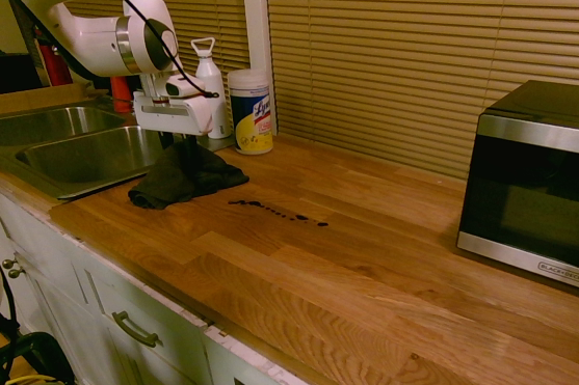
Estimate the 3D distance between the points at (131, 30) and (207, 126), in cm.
21.0
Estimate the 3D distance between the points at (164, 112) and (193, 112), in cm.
9.5
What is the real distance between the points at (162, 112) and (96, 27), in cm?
20.4
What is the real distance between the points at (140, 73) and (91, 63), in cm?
7.6
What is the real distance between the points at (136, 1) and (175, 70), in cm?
12.7
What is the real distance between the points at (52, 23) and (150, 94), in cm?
21.9
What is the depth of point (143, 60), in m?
0.71
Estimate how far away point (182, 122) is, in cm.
84.5
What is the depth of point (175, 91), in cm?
79.5
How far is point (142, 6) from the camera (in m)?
0.73
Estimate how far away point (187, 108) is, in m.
0.81
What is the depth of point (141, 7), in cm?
72.6
